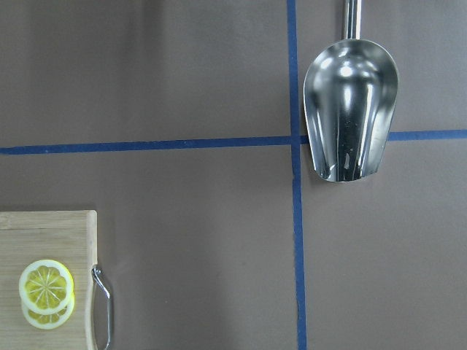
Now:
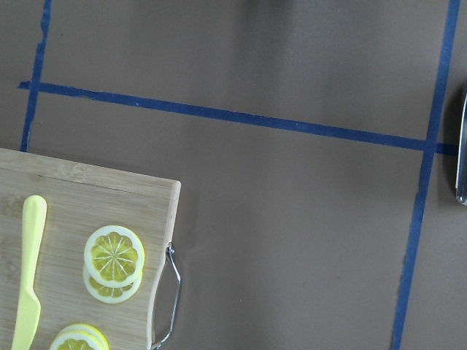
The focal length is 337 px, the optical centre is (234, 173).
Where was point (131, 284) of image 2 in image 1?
[65, 307]
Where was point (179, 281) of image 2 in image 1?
[108, 296]
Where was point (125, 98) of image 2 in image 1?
[35, 147]
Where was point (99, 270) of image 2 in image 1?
[35, 302]
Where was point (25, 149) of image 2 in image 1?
out of view
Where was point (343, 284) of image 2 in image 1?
[249, 268]
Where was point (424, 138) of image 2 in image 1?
[289, 134]
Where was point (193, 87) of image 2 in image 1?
[91, 127]
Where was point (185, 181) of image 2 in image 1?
[100, 209]
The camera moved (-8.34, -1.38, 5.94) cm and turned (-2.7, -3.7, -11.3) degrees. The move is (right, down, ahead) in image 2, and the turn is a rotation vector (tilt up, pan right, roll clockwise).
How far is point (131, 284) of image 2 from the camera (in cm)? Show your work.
Same point in image 1: (65, 307)
Lens distortion: small
Corrected for the turn = (65, 307) rotated by (2.7, 3.7, 11.3) degrees = (73, 253)
Parallax in x = 73 - 131 = -58 px
Pixels from centre = 73 - 234 = -161 px
Depth = (focal length * move right - pixels from centre * move ahead) / parallax = (337 * (-8.34) - (-161) * 5.94) / (-58) = (-2810.58 - (-956.34)) / (-58) = -1854.24 / (-58) = 32.0 cm
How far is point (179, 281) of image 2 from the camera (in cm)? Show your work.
Same point in image 1: (108, 296)
Lens distortion: small
Corrected for the turn = (108, 296) rotated by (2.7, 3.7, 11.3) degrees = (115, 252)
Parallax in x = 115 - 179 = -64 px
Pixels from centre = 115 - 234 = -119 px
Depth = (focal length * move right - pixels from centre * move ahead) / parallax = (337 * (-8.34) - (-119) * 5.94) / (-64) = (-2810.58 - (-706.86)) / (-64) = -2103.72 / (-64) = 32.9 cm
